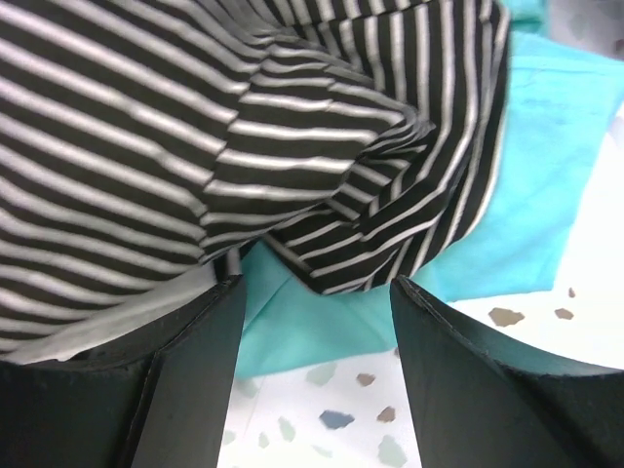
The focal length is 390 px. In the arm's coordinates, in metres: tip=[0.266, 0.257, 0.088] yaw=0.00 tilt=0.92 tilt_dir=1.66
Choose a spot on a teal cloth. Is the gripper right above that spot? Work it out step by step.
Teal cloth: pixel (566, 92)
Going straight down, the gripper lands at: (322, 282)
Offset right in the picture ≈ 0.105 m
Offset up in the picture ≈ 0.082 m
Picture right, in the arm's axes = (cos(yaw), sin(yaw)) = (cos(0.00), sin(0.00)) = (1.000, 0.000)
Picture up, in the arm's axes = (-sin(yaw), cos(yaw)) = (0.000, 1.000)
Move = offset right × picture right + offset up × picture up = 0.105 × (1.000, 0.000) + 0.082 × (0.000, 1.000) = (0.105, 0.082) m
New position = tip + move = (0.266, 0.257) + (0.105, 0.082) = (0.371, 0.339) m
Length of the move = √(0.105² + 0.082²) = 0.133 m
Lined up (within 0.02 m)? 0.133 ≥ 0.02, so no
